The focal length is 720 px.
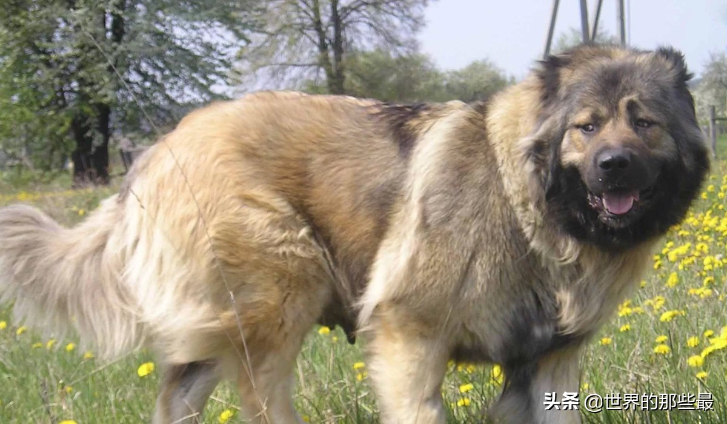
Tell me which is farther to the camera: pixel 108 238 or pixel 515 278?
pixel 108 238

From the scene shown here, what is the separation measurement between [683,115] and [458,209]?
87cm

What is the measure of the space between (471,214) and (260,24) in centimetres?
2298

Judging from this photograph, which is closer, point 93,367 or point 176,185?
point 176,185

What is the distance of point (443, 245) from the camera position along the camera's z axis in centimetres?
263

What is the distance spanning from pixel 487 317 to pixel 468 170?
0.56m

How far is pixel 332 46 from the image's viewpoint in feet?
94.1

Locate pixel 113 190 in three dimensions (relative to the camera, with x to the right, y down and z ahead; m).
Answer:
(-3.27, -0.28, 9.43)

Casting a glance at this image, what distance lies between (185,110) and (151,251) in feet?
54.6

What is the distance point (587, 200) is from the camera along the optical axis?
2.56 metres

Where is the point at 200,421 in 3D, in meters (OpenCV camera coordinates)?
(-0.70, 0.90, 3.09)

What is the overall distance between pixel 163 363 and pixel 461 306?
141 centimetres

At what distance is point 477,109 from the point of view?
2.93 m

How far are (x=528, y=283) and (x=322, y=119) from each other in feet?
3.59

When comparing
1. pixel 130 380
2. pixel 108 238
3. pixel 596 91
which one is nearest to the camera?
pixel 596 91

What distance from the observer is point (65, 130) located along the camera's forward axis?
2103 cm

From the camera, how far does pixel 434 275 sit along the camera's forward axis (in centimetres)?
262

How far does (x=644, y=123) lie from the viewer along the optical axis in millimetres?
2490

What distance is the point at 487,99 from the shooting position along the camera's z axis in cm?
298

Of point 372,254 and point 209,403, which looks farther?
point 209,403

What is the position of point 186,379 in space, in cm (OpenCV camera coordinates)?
(-77, 73, 314)

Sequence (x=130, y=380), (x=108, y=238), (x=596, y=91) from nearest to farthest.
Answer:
(x=596, y=91), (x=108, y=238), (x=130, y=380)

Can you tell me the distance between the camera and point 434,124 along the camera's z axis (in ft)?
9.64
